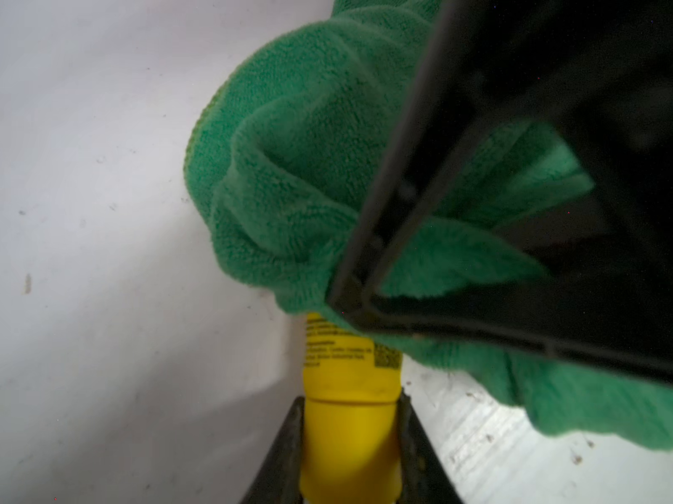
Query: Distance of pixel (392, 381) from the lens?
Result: Approx. 8.4 centimeters.
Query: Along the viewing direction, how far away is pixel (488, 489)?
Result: Approx. 9.0 centimeters.
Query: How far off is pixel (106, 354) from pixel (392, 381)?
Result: Approx. 10.6 centimeters.
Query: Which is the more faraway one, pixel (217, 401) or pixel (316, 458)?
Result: Pixel (217, 401).
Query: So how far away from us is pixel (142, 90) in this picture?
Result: Approx. 13.8 centimeters.
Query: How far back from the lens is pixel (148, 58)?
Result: Approx. 14.3 centimeters.
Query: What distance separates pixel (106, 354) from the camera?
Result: Approx. 10.9 centimeters.
